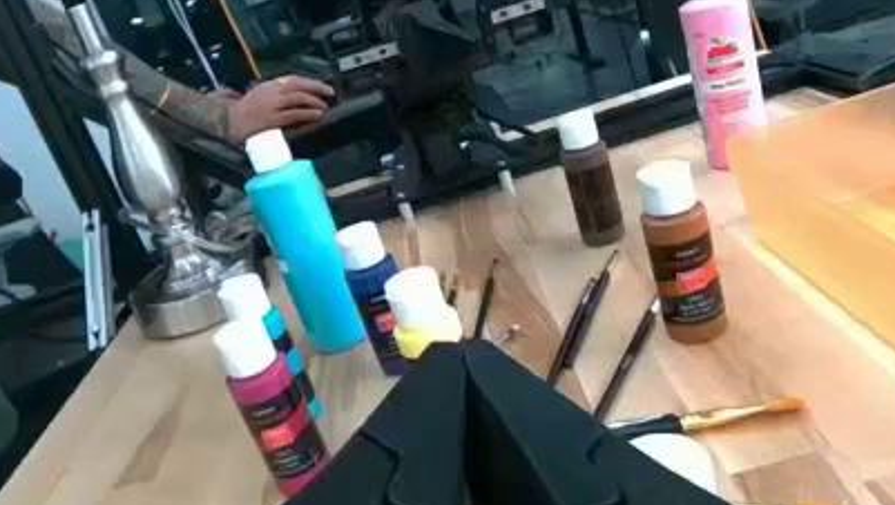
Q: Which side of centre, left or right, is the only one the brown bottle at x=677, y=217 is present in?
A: right
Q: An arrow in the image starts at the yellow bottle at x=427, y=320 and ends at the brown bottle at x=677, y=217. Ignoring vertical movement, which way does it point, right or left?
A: right
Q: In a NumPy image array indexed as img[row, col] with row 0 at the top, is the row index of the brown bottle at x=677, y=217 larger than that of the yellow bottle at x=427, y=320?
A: no
